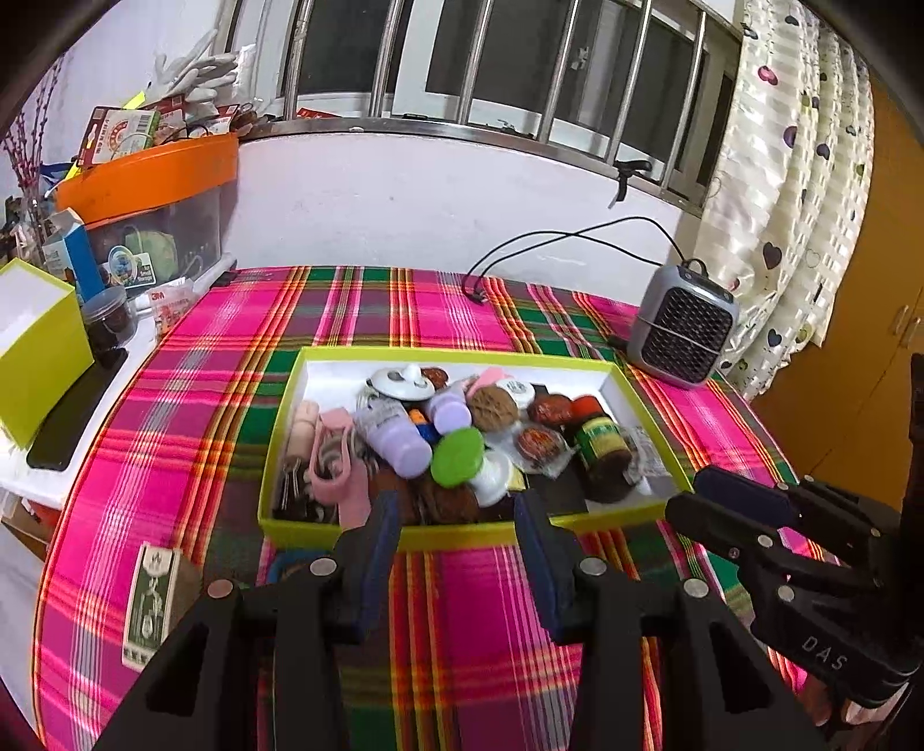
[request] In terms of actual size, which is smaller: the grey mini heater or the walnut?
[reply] The walnut
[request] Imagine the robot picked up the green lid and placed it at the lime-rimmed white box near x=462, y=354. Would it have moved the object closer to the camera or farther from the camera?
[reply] Farther
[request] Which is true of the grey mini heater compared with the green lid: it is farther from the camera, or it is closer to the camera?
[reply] Farther
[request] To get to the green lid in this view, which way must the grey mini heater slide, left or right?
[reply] Left
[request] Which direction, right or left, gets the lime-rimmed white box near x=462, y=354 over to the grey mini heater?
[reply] Right
